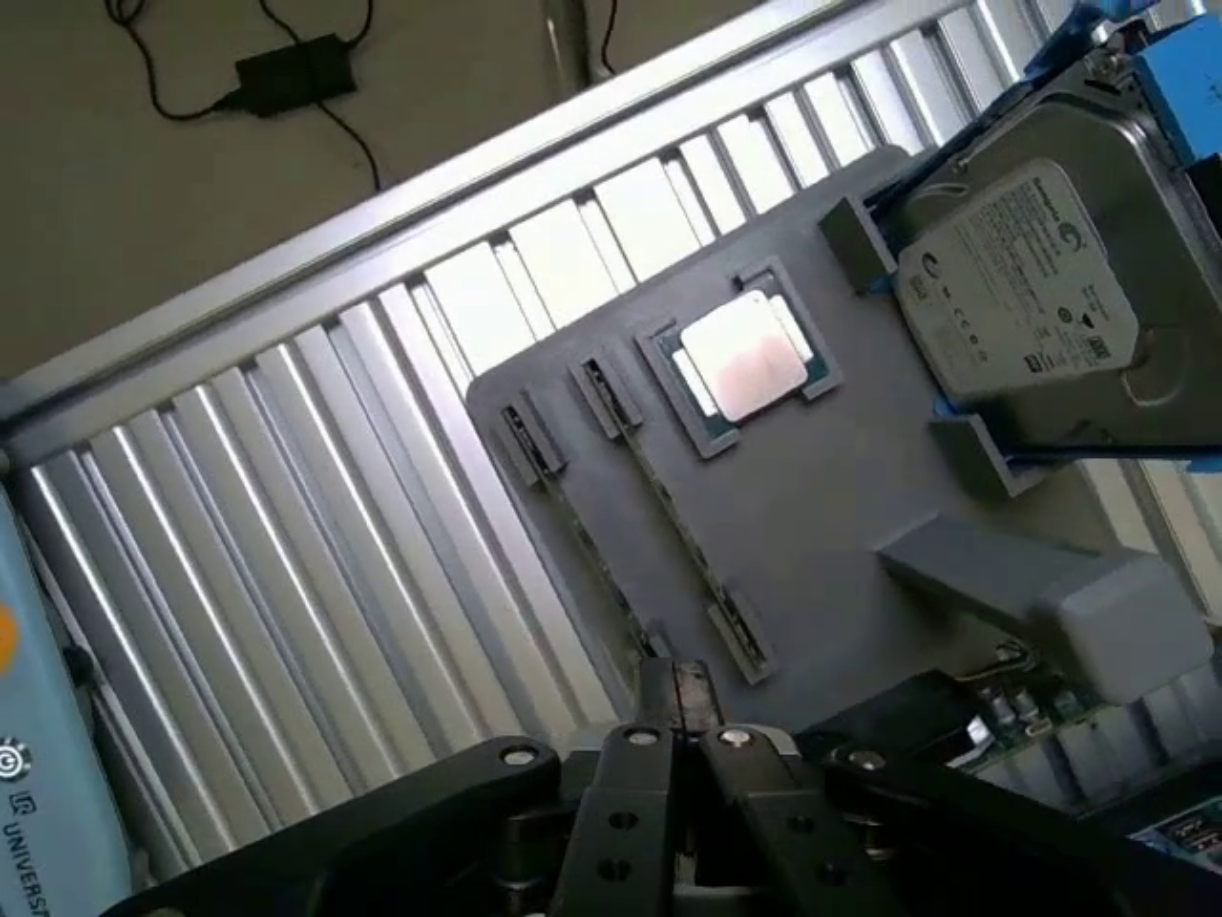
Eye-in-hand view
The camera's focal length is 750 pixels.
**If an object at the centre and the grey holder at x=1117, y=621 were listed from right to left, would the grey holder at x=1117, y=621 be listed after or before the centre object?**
Before.

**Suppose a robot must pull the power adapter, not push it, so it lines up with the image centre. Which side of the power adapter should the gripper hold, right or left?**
Right.

